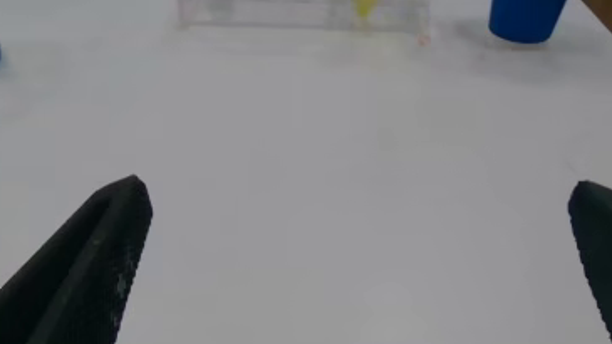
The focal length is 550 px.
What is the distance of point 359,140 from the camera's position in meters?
0.40

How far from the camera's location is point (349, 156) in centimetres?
38.4

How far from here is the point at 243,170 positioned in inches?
14.55

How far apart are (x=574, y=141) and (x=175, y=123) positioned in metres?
0.30

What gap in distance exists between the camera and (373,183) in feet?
1.18

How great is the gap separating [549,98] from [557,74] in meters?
0.04

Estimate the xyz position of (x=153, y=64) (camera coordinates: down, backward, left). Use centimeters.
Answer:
(-9.2, -48.4, 13.2)

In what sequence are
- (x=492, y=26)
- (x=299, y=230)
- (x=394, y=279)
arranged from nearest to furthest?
(x=394, y=279) → (x=299, y=230) → (x=492, y=26)

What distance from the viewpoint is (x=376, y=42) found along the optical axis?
0.52m

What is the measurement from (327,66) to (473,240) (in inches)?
8.95

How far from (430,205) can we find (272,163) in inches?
4.34

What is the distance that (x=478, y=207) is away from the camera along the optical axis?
1.128ft

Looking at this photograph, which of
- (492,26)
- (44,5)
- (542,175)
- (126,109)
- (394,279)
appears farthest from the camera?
(44,5)

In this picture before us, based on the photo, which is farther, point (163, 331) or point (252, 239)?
point (252, 239)

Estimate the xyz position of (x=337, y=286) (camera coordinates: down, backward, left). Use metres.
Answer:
(0.062, -0.292, -0.018)

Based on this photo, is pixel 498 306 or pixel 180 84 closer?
pixel 498 306

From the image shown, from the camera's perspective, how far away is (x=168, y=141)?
1.294 ft

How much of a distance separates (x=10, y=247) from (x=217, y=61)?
24.3 centimetres

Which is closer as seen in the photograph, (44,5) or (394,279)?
(394,279)

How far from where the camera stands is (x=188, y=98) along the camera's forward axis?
1.444ft

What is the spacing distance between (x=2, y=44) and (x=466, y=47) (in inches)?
16.80

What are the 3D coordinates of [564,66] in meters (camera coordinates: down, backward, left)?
(-0.095, -0.493, -0.233)

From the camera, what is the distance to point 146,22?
0.55 metres
